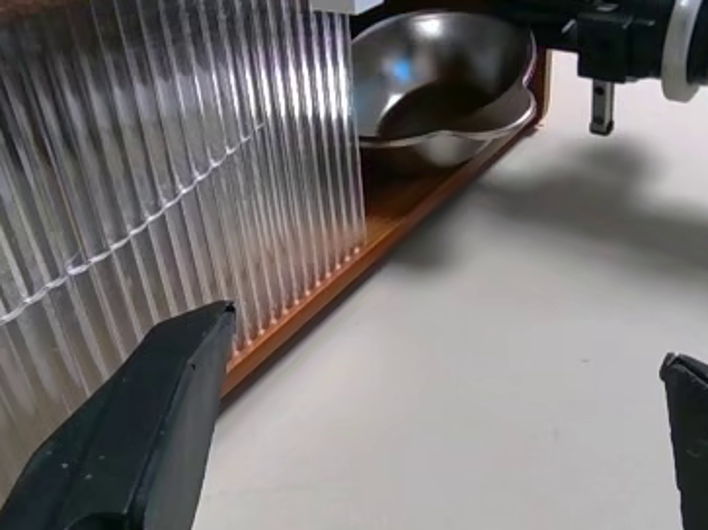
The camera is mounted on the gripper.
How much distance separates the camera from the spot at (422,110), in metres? 0.434 m
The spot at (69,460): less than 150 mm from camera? Yes
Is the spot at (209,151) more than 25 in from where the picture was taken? No
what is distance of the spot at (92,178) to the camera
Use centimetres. 22.8 cm
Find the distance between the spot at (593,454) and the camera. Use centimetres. 27.1 cm
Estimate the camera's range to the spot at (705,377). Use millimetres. 95 mm
